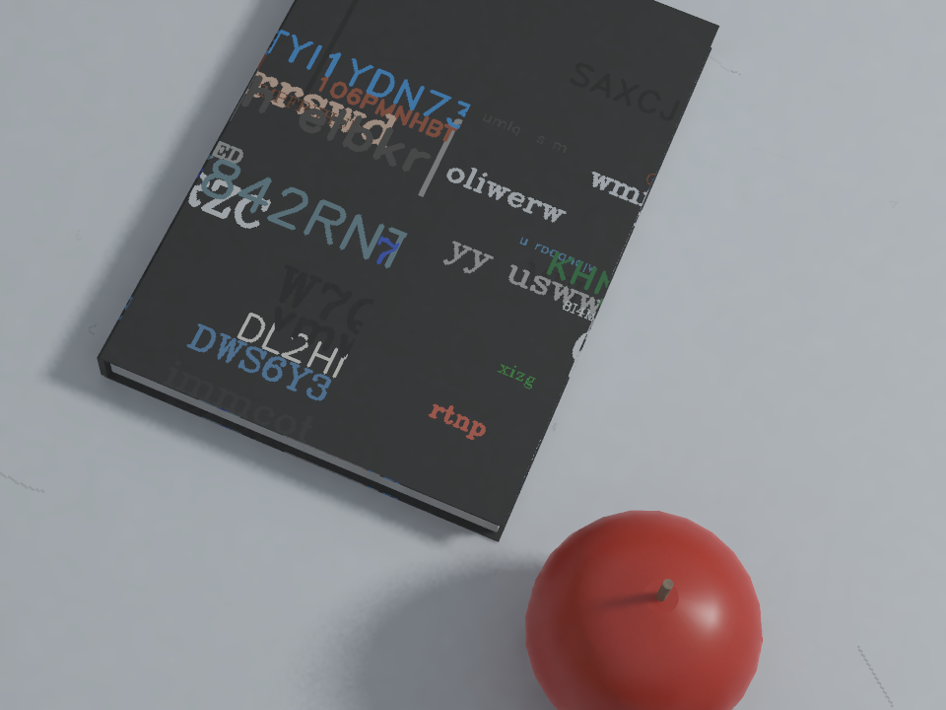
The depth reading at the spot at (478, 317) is 54.0 cm.
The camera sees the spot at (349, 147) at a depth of 55.9 cm.
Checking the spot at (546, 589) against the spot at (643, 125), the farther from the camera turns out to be the spot at (643, 125).
